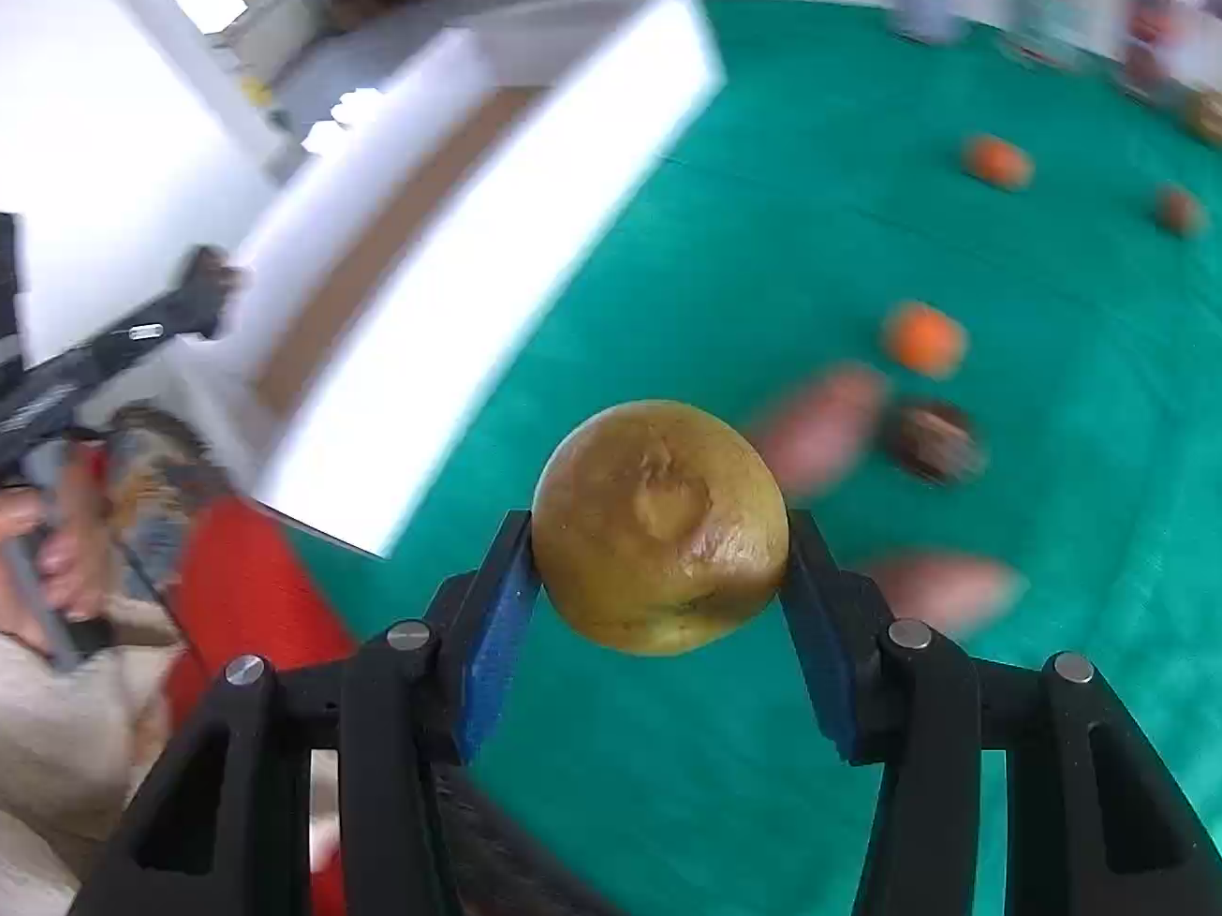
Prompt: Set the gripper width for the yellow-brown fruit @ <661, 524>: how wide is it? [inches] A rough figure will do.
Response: Probably around 2 inches.

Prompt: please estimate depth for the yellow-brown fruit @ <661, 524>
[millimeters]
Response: Close to 91 millimeters.

